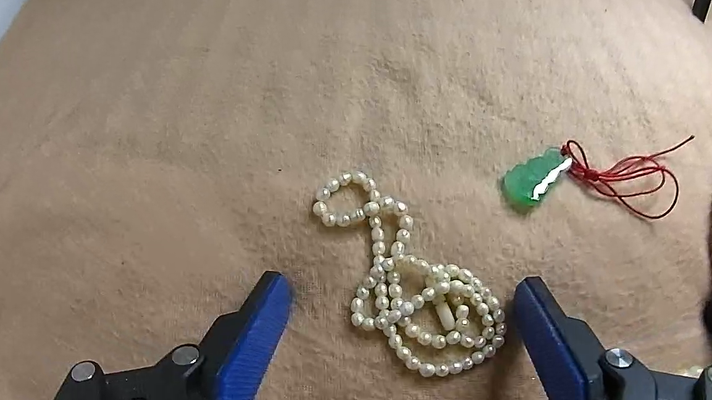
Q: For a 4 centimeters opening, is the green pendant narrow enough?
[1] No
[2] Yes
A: 2
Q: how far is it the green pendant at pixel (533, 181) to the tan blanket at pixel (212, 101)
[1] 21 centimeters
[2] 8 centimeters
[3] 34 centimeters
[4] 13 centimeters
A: 4
